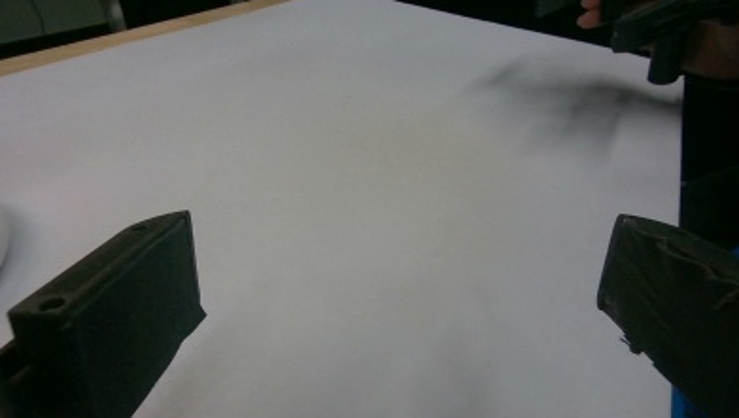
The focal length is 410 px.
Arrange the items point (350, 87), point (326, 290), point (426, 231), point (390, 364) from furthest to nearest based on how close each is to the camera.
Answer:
point (350, 87)
point (426, 231)
point (326, 290)
point (390, 364)

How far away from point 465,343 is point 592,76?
39.1 cm

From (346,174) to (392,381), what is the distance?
0.141 m

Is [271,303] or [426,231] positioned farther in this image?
[426,231]

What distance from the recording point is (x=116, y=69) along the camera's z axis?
0.365 meters

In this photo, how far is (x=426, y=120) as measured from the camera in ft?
1.117

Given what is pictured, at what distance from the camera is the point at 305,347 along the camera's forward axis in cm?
17.2

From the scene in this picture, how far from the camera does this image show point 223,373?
16.0 centimetres

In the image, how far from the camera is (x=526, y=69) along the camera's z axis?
0.454m

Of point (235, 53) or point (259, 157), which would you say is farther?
point (235, 53)

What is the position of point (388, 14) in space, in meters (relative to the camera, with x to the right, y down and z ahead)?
(0.026, -0.273, 0.577)

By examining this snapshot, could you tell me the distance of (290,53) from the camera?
1.406 ft

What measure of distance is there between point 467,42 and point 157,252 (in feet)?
1.661

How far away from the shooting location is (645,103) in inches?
15.99

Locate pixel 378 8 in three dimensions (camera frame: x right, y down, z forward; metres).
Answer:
(0.013, -0.290, 0.595)

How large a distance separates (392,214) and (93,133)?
219 millimetres

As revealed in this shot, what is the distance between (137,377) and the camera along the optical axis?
71 millimetres

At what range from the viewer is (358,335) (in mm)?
179

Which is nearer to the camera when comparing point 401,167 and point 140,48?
point 401,167

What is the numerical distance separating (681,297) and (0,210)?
0.842 ft

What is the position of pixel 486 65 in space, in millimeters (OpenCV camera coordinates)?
(127, -157, 450)

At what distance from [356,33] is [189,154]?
0.304m

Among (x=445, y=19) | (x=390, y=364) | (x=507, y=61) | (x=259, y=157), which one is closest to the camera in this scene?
(x=390, y=364)
